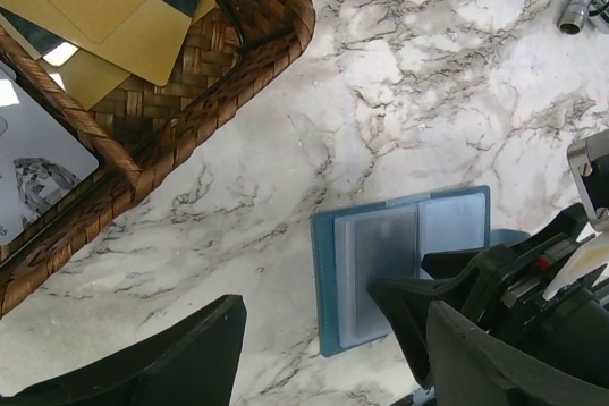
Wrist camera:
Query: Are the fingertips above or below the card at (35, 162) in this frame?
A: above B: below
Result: B
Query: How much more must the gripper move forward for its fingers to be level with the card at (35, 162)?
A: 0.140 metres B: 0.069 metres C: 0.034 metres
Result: B
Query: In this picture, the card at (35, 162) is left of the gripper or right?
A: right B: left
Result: B
